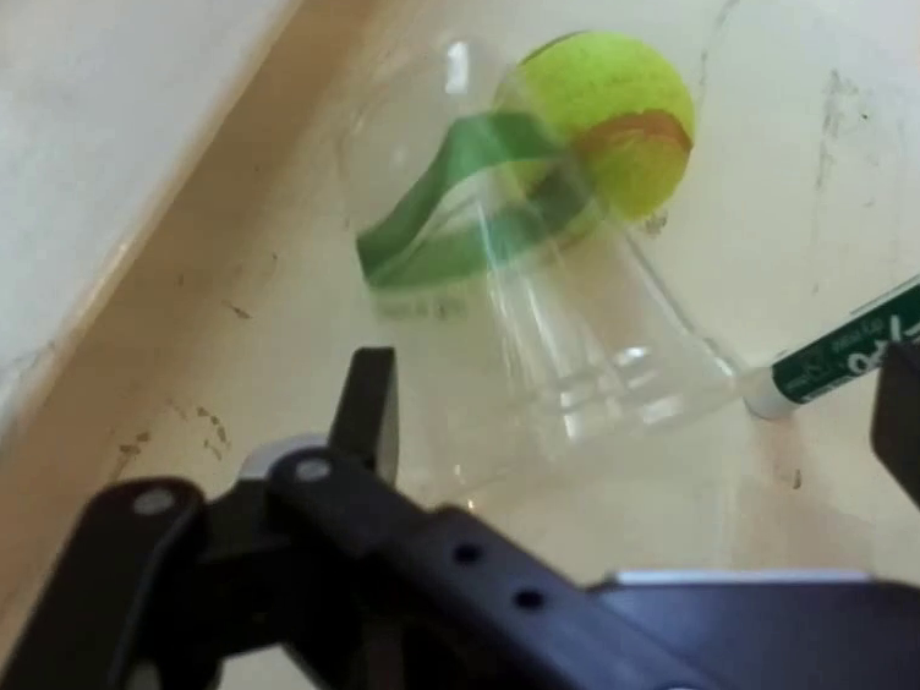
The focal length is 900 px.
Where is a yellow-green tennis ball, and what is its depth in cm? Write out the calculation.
Location: (606, 88)
Opposite edges: (565, 37), (677, 185)
Apparent size = √((677 - 565)² + (185 - 37)²) = 186 px
Actual size ≈ 5.6 cm
Depth = focal length · actual size / apparent size = 900 · 5.6 / 186 = 27.1 cm
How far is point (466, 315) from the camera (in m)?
0.276
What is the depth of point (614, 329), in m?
0.292
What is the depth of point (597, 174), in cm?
26.0
